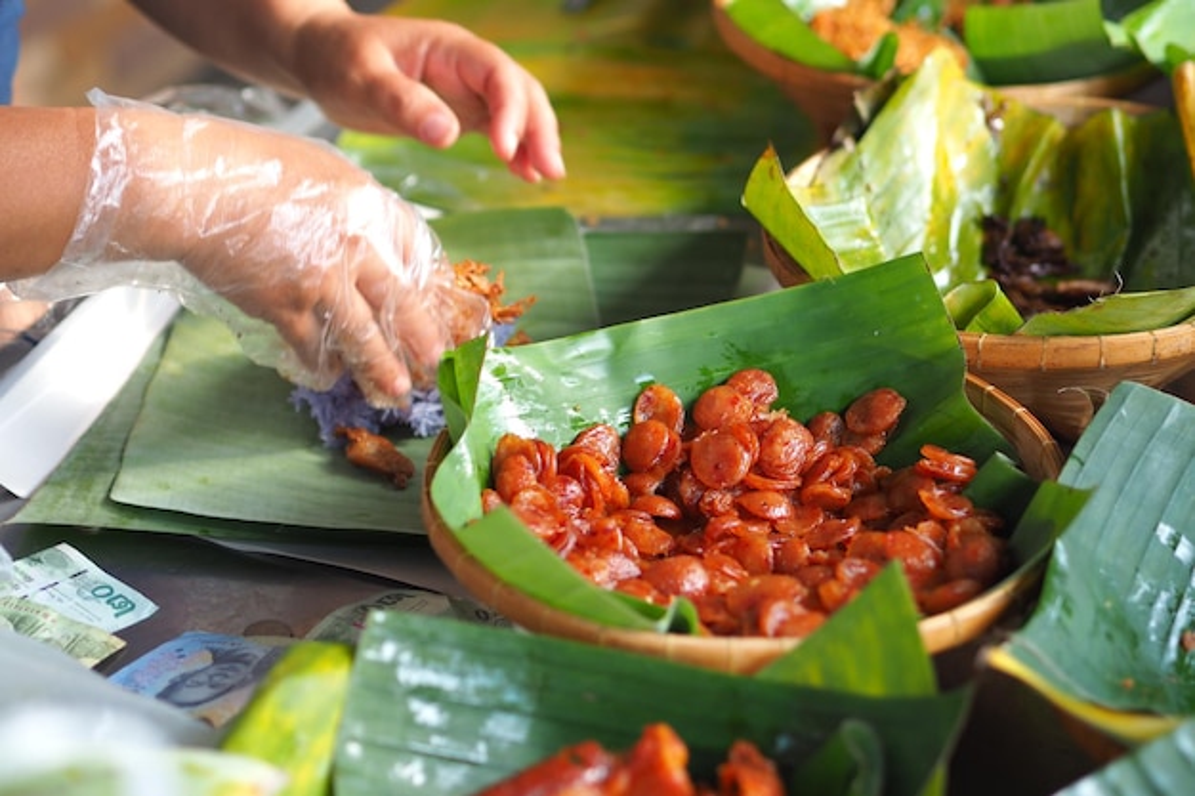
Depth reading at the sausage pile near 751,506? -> Approximately 82.4 cm
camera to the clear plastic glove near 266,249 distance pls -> Approximately 89.8 cm
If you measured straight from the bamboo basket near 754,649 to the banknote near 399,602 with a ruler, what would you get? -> Approximately 22.8 cm
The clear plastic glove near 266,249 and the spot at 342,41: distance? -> Approximately 25.3 cm
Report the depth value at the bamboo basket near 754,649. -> Approximately 70.4 cm
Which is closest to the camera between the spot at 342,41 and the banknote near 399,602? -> The banknote near 399,602
